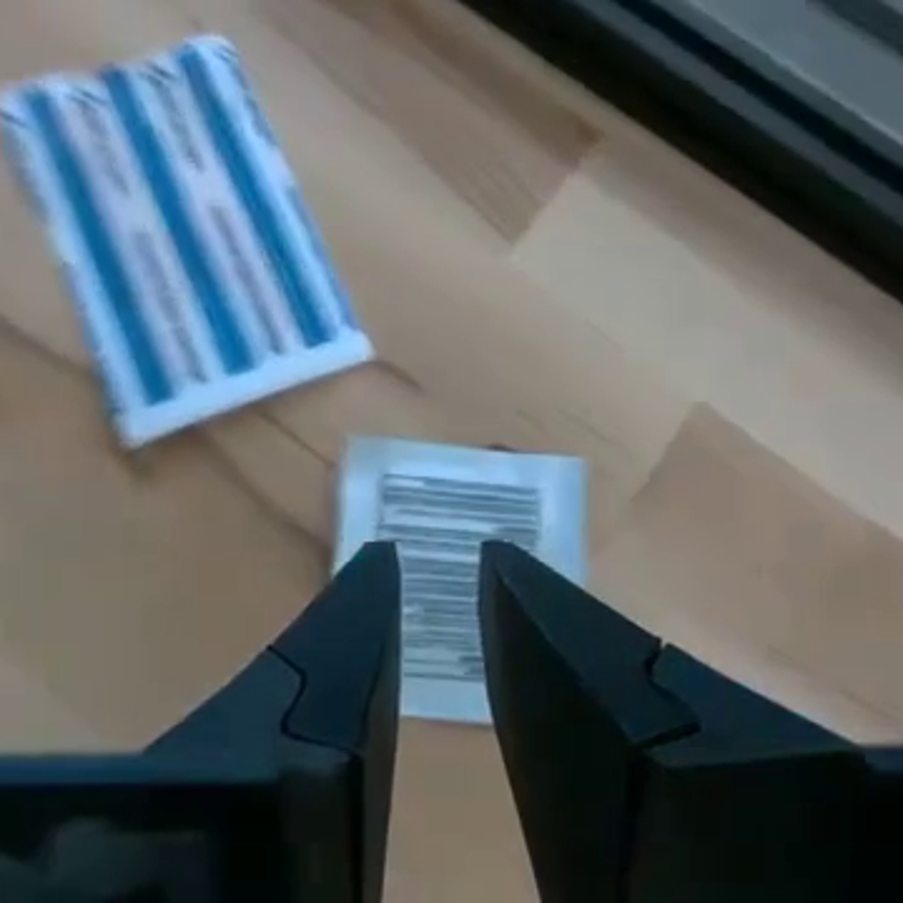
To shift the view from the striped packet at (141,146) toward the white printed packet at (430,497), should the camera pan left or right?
Right.
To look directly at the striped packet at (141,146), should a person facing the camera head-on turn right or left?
Right.
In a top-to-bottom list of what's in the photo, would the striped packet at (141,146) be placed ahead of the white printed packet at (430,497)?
Yes.
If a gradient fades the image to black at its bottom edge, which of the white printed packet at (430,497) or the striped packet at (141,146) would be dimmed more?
The white printed packet.
